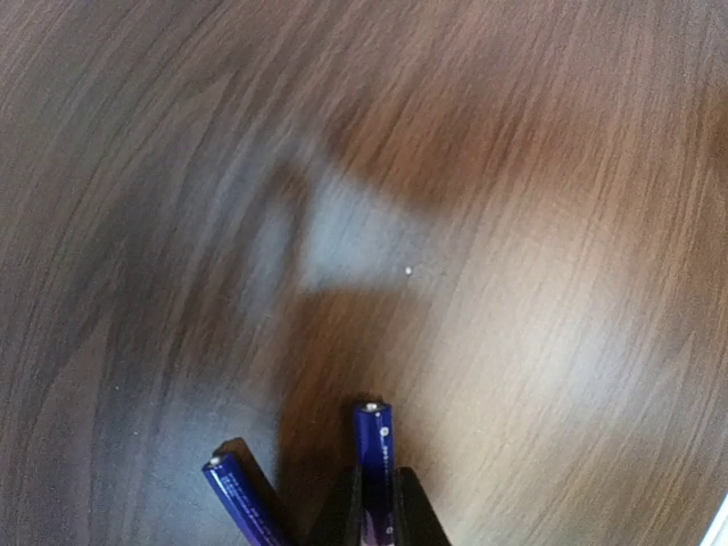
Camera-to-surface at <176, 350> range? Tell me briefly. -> Close to 0.098 m.
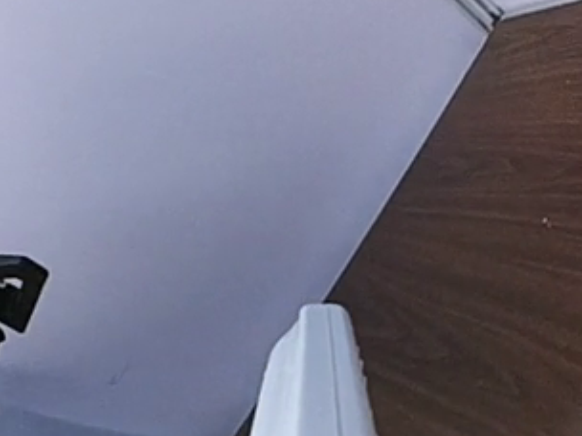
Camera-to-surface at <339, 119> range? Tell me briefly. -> Close to 0.823 m.
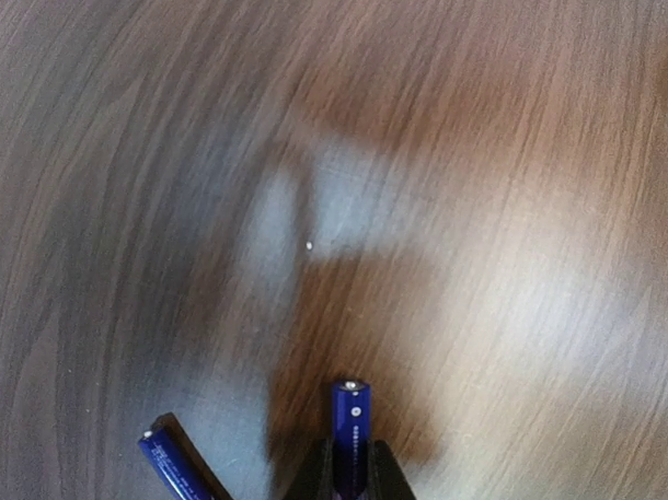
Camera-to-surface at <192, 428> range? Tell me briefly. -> Close to 0.097 m.
